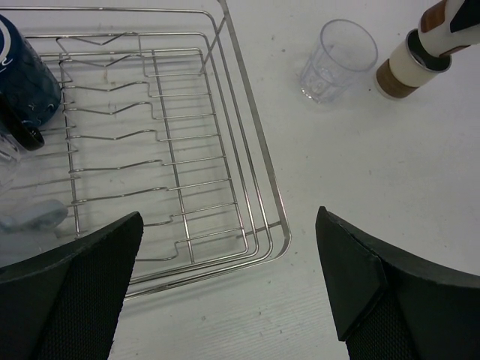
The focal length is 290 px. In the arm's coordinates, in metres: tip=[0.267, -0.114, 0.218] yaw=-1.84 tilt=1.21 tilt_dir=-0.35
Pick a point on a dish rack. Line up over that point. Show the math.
Dish rack: at (155, 135)
Spot straight below the gripper: (197, 265)
Error right in the image ≈ -0.061 m
Error up in the image ≈ 0.158 m
Image right, in the arm's axes = (cos(yaw), sin(yaw)) = (cos(-1.84), sin(-1.84)) = (-0.266, -0.964)
Image up, in the arm's axes = (-sin(yaw), cos(yaw)) = (0.964, -0.266)
Move = error right * image right + error up * image up = -0.061 * (-0.266, -0.964) + 0.158 * (0.964, -0.266) = (0.169, 0.017) m
Goal = tip + move = (0.267, -0.114) + (0.169, 0.017) = (0.436, -0.097) m
Distance to move = sqrt(0.169^2 + 0.017^2) = 0.170 m
Lined up already (within 0.02 m)? 0.170 >= 0.02, so no
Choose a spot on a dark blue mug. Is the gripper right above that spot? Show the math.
Dark blue mug: at (31, 93)
Spot straight below the gripper: (197, 265)
Error right in the image ≈ -0.173 m
Error up in the image ≈ 0.149 m
Image right, in the arm's axes = (cos(yaw), sin(yaw)) = (cos(-1.84), sin(-1.84)) = (-0.266, -0.964)
Image up, in the arm's axes = (-sin(yaw), cos(yaw)) = (0.964, -0.266)
Move = error right * image right + error up * image up = -0.173 * (-0.266, -0.964) + 0.149 * (0.964, -0.266) = (0.190, 0.127) m
Goal = tip + move = (0.267, -0.114) + (0.190, 0.127) = (0.457, 0.013) m
Distance to move = sqrt(0.190^2 + 0.127^2) = 0.229 m
Lined up (within 0.02 m)? 0.229 >= 0.02, so no
